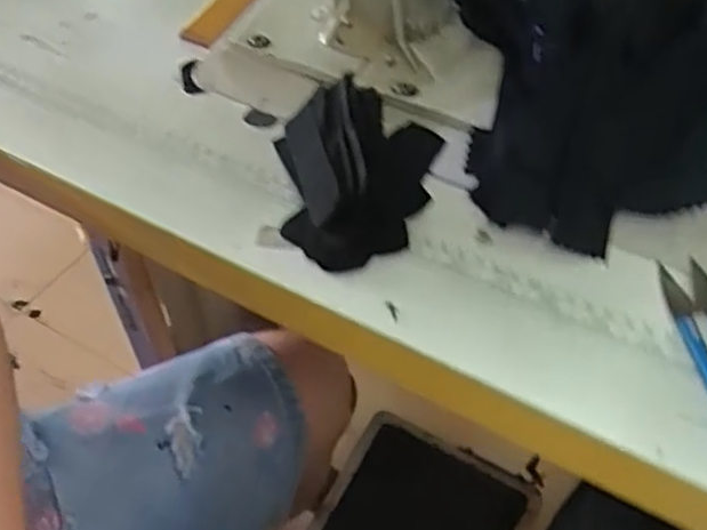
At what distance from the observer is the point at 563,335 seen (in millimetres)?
351

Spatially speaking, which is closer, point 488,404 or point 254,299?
point 488,404

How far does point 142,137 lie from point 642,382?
312 millimetres

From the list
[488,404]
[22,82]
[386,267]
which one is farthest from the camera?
[22,82]

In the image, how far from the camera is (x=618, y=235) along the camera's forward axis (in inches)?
15.40

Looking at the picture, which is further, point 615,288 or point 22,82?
point 22,82

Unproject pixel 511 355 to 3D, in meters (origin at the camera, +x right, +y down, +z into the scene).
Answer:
(0.074, 0.043, 0.340)

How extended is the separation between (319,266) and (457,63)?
0.17 meters

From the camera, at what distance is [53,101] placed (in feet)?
1.51

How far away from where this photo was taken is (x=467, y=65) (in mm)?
452

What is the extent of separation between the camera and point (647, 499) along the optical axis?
32.2 cm

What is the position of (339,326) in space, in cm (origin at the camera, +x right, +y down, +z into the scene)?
(-0.7, 3.1, 36.7)

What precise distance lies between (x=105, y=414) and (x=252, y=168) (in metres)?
0.22

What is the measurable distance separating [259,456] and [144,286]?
305 millimetres

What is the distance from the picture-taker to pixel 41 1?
0.56 metres

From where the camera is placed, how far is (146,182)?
41.2 centimetres

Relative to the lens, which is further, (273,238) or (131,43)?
(131,43)

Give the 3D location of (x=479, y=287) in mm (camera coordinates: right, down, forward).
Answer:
(65, 12, 375)

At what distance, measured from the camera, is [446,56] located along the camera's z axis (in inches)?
17.51

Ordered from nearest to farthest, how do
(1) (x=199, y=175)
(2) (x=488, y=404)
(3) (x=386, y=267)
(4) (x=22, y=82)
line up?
(2) (x=488, y=404) → (3) (x=386, y=267) → (1) (x=199, y=175) → (4) (x=22, y=82)

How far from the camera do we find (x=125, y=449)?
0.50 m

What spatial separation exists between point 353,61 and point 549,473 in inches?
26.76

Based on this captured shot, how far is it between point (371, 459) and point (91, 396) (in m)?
0.55
